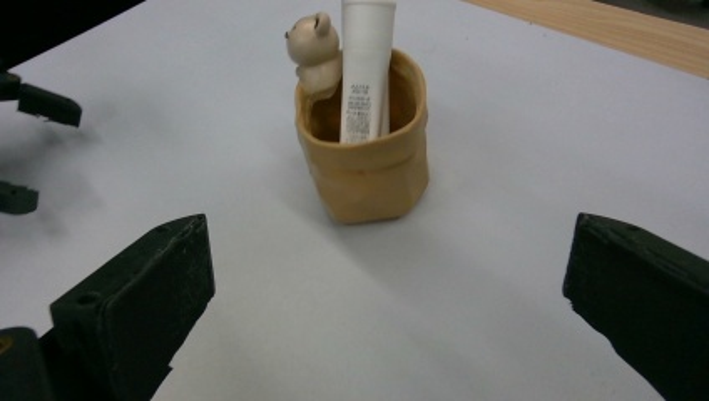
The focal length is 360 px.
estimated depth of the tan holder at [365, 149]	16 centimeters
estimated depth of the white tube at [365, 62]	18 centimeters
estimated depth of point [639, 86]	26 centimeters
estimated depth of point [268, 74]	33 centimeters
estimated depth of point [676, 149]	23 centimeters
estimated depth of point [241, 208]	25 centimeters
